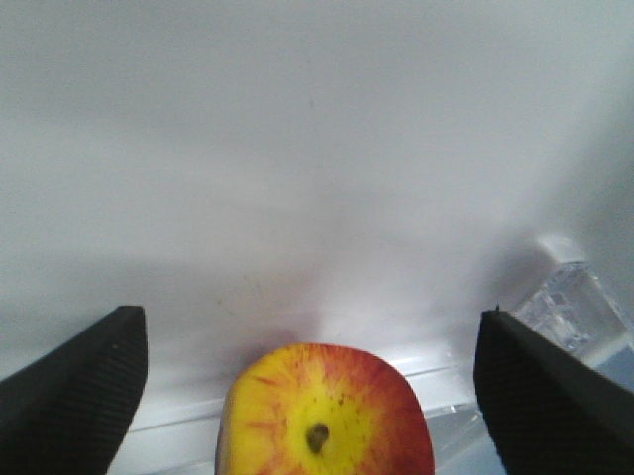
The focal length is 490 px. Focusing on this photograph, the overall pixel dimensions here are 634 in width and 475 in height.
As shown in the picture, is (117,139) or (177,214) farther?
(177,214)

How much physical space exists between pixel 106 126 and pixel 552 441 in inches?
4.43

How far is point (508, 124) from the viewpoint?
16.5cm

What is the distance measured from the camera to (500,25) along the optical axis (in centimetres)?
14.2

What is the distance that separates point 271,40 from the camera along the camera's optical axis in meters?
0.116

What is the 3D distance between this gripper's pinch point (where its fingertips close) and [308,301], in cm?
7.7

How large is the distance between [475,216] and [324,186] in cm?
7.1

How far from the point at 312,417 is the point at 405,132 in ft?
0.310

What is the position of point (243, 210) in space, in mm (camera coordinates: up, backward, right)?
(4, -148, -22)

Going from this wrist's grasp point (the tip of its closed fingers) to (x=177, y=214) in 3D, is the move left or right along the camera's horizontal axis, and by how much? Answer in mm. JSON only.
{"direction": "left", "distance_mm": 40}

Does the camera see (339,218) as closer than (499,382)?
No

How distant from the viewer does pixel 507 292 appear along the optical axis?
0.255 metres

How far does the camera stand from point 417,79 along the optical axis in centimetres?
13.2

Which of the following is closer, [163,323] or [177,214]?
[177,214]

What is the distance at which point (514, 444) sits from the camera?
0.091 meters

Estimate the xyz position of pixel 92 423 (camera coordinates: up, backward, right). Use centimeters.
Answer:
(-3.3, -8.1, -3.6)

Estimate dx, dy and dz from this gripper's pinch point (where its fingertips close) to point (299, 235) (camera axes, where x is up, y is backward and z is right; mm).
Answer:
(26, -42, -5)

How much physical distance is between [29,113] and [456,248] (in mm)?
156

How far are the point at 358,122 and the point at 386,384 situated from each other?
0.303 ft

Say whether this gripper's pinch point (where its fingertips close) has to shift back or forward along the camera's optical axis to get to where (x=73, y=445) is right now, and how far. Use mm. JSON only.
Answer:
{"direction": "back", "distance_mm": 46}

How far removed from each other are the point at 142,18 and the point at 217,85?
0.021m

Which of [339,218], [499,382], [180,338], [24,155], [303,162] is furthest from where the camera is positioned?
[180,338]

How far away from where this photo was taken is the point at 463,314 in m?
0.263

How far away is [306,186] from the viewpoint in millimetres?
147

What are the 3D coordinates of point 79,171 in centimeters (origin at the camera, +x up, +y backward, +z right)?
(1.3, -12.6, -6.0)

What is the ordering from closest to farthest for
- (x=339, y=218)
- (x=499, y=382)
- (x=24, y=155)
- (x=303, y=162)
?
1. (x=499, y=382)
2. (x=24, y=155)
3. (x=303, y=162)
4. (x=339, y=218)

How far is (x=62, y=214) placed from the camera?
0.440 ft
